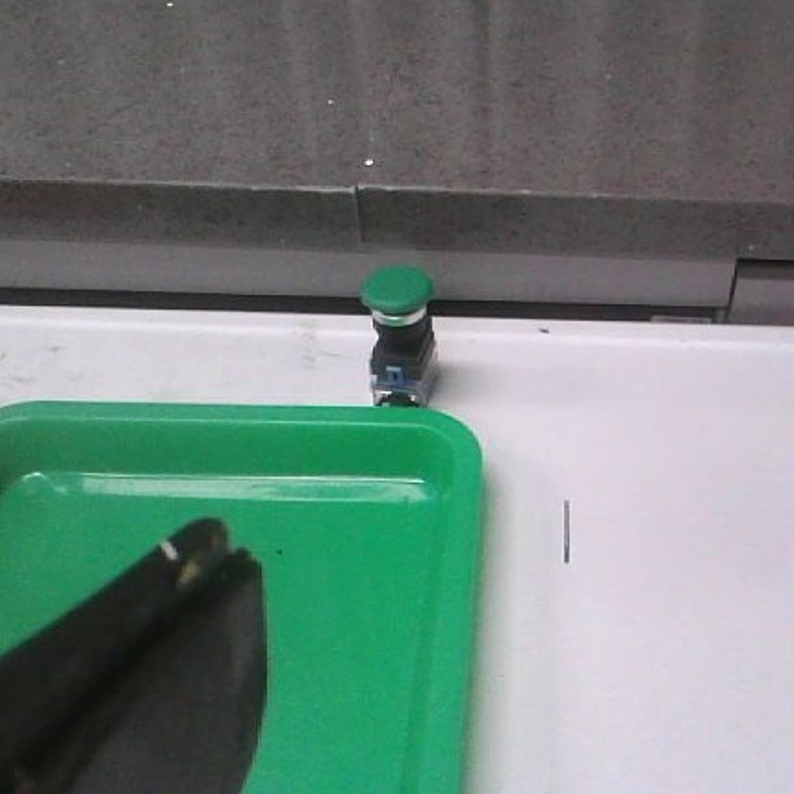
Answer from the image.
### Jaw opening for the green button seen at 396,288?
3.7 centimeters

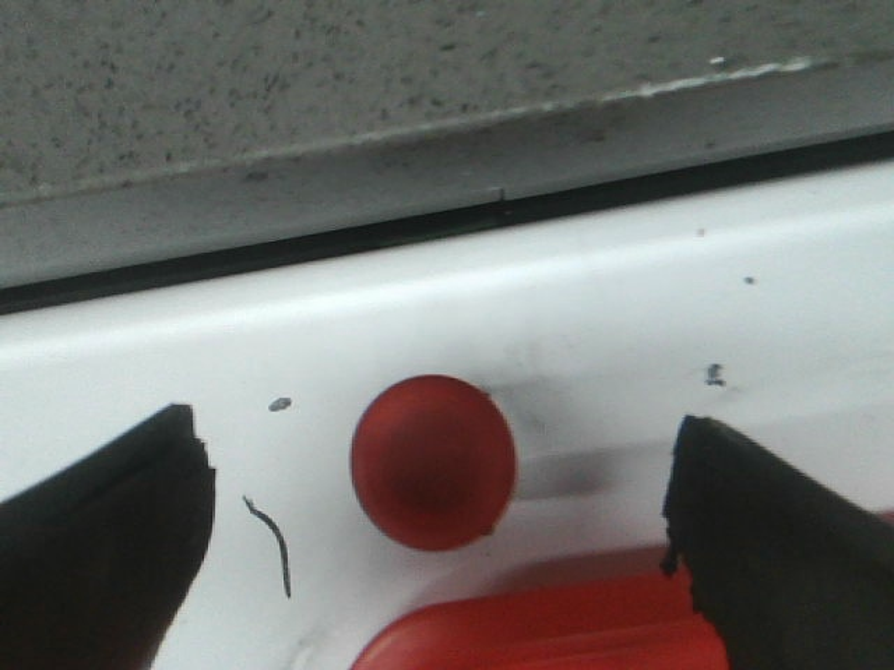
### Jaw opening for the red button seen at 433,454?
3.9 centimeters

